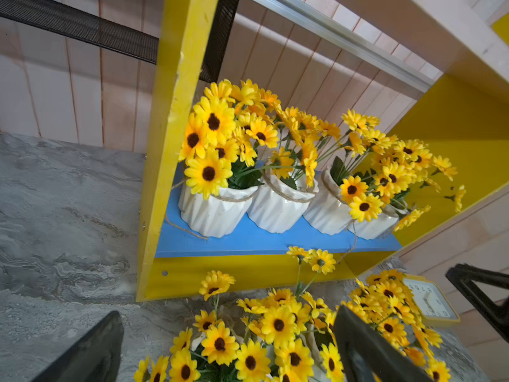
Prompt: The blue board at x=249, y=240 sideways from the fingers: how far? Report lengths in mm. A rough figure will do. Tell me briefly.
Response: Approximately 29 mm right.

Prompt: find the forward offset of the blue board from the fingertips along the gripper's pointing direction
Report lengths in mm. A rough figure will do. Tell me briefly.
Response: Still 180 mm.

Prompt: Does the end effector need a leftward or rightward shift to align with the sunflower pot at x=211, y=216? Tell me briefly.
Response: Looks like left.

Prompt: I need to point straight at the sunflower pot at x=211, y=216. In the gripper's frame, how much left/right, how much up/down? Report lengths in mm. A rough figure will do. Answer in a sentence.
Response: Aligning the claw with the sunflower pot at x=211, y=216 in the gripper's own frame takes 20 mm left and 47 mm down.

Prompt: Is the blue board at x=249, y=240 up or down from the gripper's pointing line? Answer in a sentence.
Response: In gripper coordinates, the vertical direction toward the blue board at x=249, y=240 is down.

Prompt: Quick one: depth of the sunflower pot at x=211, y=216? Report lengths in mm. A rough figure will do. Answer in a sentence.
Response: The camera is 252 mm from the sunflower pot at x=211, y=216.

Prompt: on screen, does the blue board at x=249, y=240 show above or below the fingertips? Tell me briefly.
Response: The blue board at x=249, y=240 appears above the fingertips in the photo.

